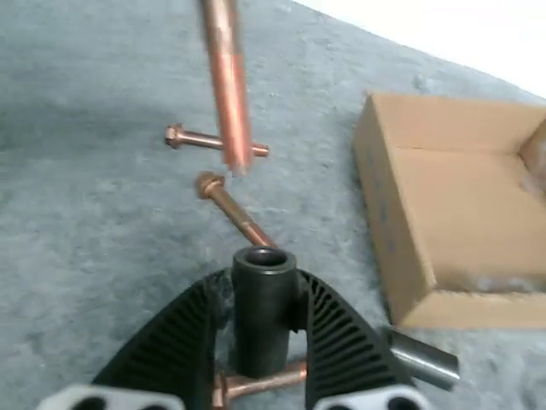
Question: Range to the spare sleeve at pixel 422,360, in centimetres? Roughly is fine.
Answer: Around 19 centimeters.

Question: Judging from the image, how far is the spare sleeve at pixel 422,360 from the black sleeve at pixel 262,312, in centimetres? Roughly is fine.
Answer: Around 12 centimeters.

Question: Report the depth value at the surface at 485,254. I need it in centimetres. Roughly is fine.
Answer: Around 26 centimeters.

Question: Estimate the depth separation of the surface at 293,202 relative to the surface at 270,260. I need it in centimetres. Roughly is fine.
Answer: Around 14 centimeters.

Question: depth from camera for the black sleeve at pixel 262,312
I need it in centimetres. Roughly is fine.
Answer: Around 11 centimeters.

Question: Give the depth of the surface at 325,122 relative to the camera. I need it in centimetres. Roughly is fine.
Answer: Around 33 centimeters.

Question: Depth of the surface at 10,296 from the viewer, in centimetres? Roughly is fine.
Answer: Around 20 centimeters.

